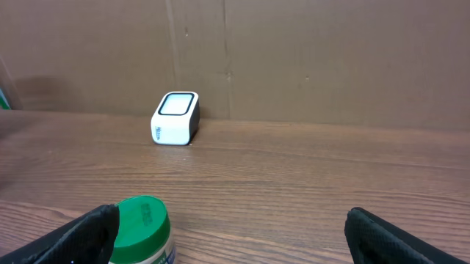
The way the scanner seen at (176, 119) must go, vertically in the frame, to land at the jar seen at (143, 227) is down.
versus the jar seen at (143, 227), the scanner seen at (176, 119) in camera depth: farther
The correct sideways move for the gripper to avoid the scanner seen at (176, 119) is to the right.
